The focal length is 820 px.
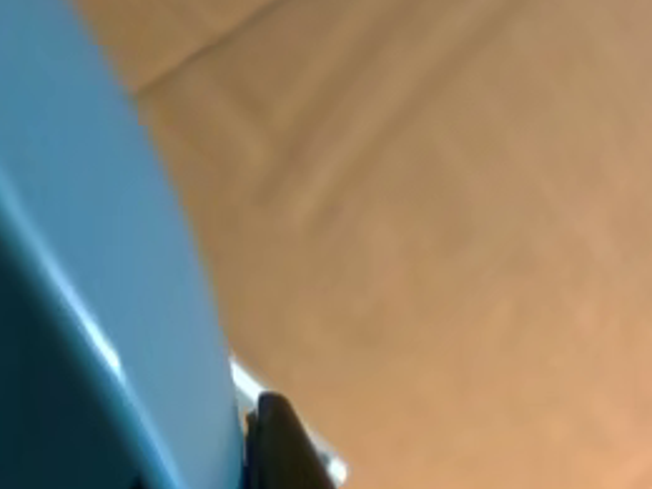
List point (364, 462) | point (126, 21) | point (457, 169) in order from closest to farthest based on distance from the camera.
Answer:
point (126, 21) → point (457, 169) → point (364, 462)

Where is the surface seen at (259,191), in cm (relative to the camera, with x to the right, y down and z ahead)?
(-3.3, -2.6, 39.1)

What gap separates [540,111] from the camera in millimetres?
364

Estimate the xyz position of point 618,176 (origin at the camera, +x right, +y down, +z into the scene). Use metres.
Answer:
(0.129, -0.031, 0.384)

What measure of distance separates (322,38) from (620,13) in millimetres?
118

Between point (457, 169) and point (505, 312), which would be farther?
point (505, 312)

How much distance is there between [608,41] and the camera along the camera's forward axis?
1.126 ft

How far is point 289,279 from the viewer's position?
42.5cm

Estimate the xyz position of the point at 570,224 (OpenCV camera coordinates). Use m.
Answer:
(0.113, -0.011, 0.402)

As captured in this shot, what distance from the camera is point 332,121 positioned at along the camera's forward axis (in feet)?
1.205

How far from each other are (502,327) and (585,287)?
0.152ft

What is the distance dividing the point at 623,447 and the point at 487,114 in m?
0.246

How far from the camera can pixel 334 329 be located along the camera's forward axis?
448 millimetres

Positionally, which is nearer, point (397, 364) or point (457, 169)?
point (457, 169)

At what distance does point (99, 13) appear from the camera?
33.3 cm

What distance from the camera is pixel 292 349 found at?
457 mm

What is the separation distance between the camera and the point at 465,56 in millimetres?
348

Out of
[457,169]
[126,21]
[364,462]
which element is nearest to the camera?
[126,21]

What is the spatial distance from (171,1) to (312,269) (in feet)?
0.514

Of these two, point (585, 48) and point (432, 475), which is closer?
point (585, 48)

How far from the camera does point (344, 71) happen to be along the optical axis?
1.154 feet

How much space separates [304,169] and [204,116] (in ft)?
0.176

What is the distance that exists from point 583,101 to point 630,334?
14.6 cm
